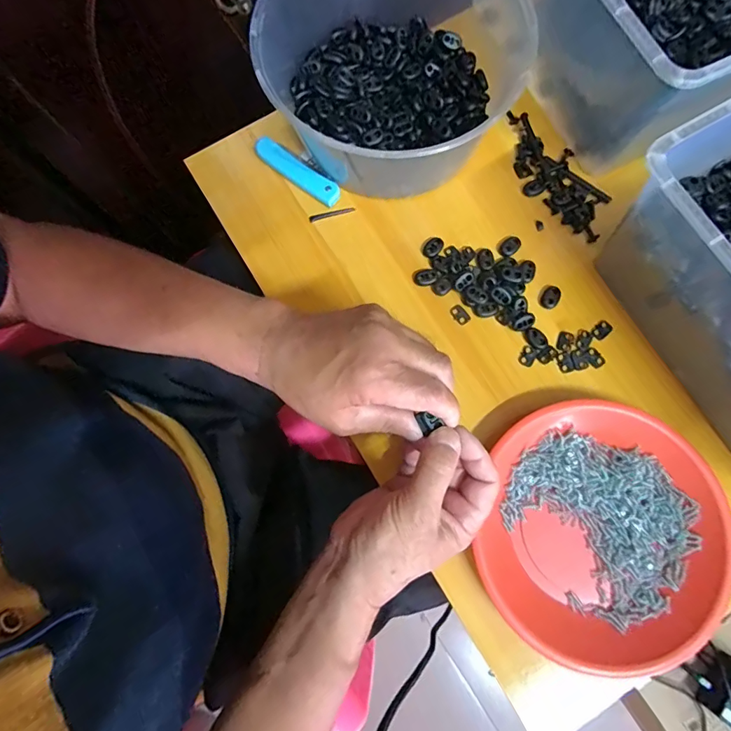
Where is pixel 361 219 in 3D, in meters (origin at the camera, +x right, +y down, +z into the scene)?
(-0.003, -0.140, 0.418)

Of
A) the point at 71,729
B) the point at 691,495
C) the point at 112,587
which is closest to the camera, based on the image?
the point at 71,729

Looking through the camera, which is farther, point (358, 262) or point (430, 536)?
point (358, 262)

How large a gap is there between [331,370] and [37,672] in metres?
0.197

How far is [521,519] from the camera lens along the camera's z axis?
36.1cm

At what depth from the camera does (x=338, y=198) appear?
420 mm

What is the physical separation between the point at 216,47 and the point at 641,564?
66.5 centimetres

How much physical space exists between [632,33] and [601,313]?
0.209 m

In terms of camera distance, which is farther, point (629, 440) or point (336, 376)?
point (629, 440)

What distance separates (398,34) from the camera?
0.430 m

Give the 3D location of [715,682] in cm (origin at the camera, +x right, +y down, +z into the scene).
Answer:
(43.9, 39.6, 55.5)

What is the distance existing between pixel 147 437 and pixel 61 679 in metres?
0.187

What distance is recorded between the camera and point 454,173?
41.9 cm

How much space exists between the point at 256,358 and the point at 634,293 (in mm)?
315

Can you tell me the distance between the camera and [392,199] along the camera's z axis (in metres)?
0.420

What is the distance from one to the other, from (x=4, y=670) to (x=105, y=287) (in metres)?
0.213

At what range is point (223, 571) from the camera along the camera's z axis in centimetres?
37.6

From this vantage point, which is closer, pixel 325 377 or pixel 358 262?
pixel 325 377

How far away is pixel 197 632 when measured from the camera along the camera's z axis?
0.323 m

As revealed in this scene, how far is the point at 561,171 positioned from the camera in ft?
1.375

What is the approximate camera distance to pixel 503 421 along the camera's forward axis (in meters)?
0.382

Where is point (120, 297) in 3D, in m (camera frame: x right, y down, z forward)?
(-0.166, -0.046, 0.300)

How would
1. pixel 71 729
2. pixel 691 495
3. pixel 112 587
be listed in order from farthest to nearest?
pixel 691 495 > pixel 112 587 > pixel 71 729
